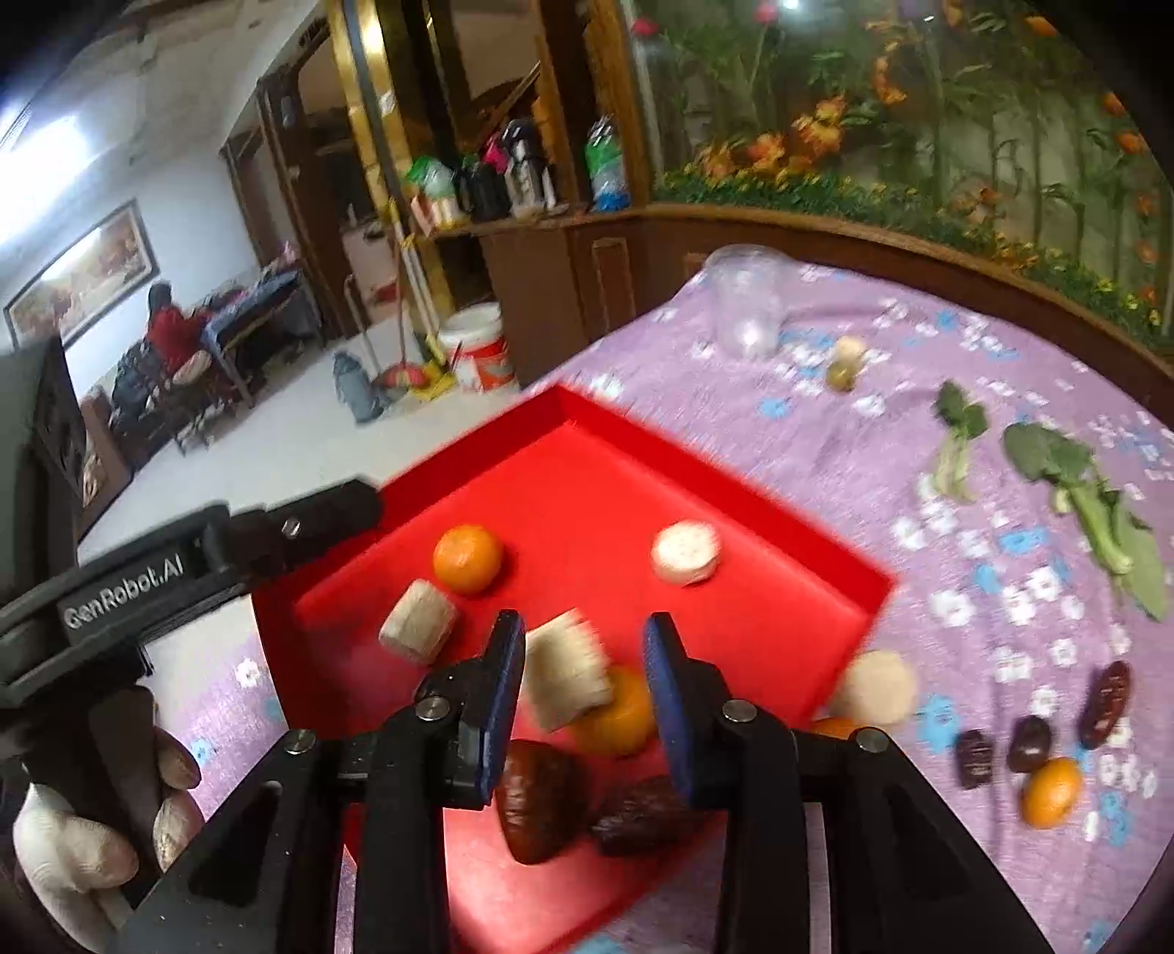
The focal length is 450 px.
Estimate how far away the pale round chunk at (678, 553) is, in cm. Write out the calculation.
True size ≈ 3.1 cm
Edges: (651, 553), (719, 553)
Size in the image = 719 − 651 = 68 px
Depth = focal length × true size / size in the image = 450 × 3.1 / 68 = 20.5 cm
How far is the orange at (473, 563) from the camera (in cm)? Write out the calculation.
True size ≈ 3.2 cm
Edges: (440, 540), (494, 577)
Size in the image = √((494 − 440)² + (577 − 540)²) = 65 px
Depth = focal length × true size / size in the image = 450 × 3.2 / 65 = 22.2 cm
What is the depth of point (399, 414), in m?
1.96
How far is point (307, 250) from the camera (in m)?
2.52
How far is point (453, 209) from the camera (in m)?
1.41
